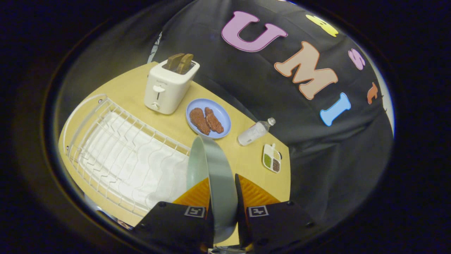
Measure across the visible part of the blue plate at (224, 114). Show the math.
True size ≈ 19.9 cm
Edges: (186, 108), (231, 127)
Size in pixels = √((231 − 186)² + (127 − 108)²) = 49 px
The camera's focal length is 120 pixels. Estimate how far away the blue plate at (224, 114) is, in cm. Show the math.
Depth = focal length × true size / size in pixels = 120 × 19.9 / 49 = 48.7 cm
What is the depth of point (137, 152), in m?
0.241
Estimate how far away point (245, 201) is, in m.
0.080
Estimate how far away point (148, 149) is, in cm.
26.5
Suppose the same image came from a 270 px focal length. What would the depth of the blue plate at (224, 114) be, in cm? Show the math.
Depth = focal length × true size / size in pixels = 270 × 19.9 / 49 = 109.7 cm
